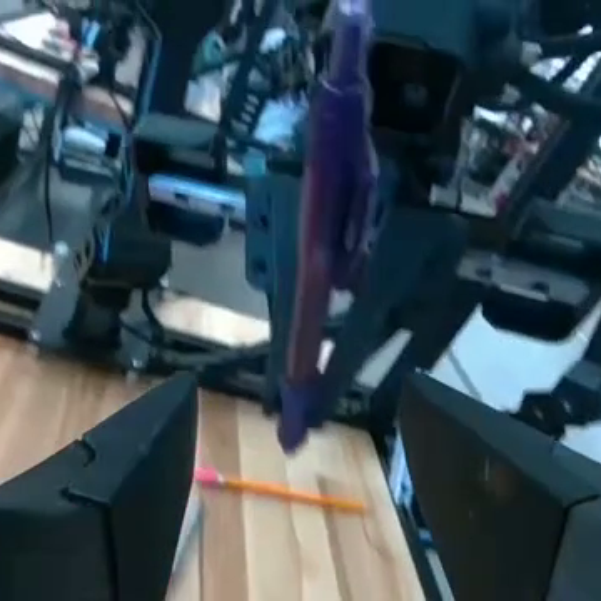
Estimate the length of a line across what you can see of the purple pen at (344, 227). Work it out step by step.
Real span ~ 1.6 cm
Endpoints: (301, 223), (369, 230)
Span in the image = sqrt((369 - 301)**2 + (230 - 223)**2) = 68 px
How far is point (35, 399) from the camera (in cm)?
51.8
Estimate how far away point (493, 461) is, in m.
0.07
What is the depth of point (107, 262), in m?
0.55
